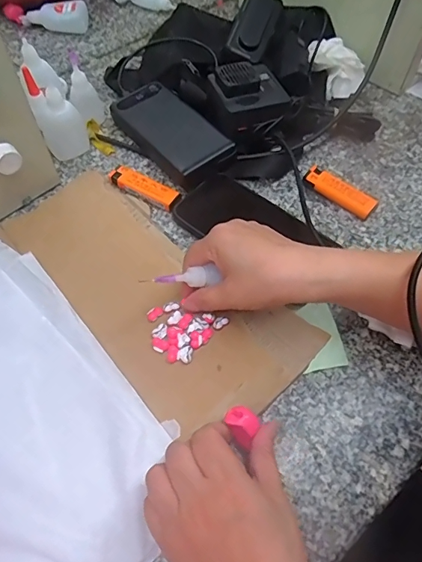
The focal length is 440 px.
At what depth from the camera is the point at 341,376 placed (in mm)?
362

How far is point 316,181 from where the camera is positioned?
0.464m

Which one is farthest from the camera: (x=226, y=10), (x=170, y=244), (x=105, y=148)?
(x=226, y=10)

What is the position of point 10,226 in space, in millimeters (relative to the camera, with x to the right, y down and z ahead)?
(-203, -55, 443)

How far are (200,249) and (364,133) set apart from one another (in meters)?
0.286

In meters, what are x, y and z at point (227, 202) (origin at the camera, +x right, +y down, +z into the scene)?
(0.017, -0.081, 0.451)

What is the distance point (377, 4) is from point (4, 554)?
2.117ft

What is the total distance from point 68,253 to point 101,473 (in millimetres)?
209

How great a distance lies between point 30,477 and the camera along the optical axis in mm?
307

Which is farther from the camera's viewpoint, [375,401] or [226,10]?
[226,10]

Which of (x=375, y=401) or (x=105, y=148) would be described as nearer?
(x=375, y=401)

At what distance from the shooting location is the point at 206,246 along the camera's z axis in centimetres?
33.9

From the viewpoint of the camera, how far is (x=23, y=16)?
0.626 metres

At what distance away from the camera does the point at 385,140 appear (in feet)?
1.692

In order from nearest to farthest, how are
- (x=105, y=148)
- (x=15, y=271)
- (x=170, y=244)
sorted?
(x=15, y=271) < (x=170, y=244) < (x=105, y=148)

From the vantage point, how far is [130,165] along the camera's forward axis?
49.4 cm

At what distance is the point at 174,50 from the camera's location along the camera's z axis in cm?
54.3

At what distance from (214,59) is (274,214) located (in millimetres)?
221

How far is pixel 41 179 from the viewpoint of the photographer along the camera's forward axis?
0.452 m

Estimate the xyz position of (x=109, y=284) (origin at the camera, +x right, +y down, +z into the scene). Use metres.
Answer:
(-0.093, 0.003, 0.400)

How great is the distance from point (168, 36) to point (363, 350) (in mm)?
442

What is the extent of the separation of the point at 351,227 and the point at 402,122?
7.42 inches

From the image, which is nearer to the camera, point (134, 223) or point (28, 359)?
point (28, 359)
